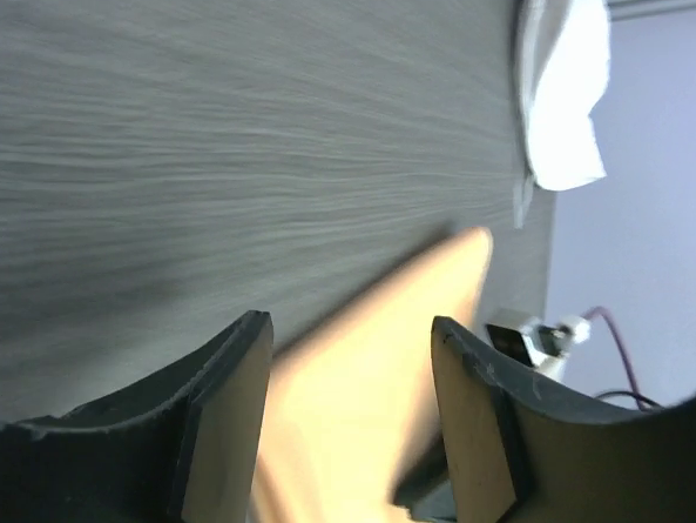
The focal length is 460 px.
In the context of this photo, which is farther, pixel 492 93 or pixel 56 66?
pixel 492 93

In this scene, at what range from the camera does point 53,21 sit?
118 mm

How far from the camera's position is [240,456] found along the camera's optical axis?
0.113m

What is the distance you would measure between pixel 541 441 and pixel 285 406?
0.149 meters

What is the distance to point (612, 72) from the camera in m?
0.675

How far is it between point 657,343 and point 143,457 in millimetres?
807

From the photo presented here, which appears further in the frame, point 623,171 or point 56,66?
point 623,171

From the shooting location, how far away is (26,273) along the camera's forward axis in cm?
11.8

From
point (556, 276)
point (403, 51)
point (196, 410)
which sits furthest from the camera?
point (556, 276)

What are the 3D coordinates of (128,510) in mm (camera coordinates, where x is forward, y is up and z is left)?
(62, -34, 30)

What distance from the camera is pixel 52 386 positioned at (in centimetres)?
12.6

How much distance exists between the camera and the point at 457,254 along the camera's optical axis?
1.057ft

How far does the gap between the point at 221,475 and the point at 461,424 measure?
57 mm

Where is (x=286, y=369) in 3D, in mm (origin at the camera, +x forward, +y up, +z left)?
(194, -46, 26)

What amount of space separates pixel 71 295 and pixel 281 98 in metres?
0.108

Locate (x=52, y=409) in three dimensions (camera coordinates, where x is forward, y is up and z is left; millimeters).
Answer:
(127, -41, 81)

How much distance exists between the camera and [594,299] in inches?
28.55

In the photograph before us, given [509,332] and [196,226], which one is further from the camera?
[509,332]

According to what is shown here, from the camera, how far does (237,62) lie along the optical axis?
168 millimetres

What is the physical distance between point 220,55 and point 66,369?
11.2 cm

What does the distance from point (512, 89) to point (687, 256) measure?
1.376 ft

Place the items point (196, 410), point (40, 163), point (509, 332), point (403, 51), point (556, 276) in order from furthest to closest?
point (556, 276)
point (509, 332)
point (403, 51)
point (40, 163)
point (196, 410)

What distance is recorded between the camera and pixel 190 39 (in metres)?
0.151
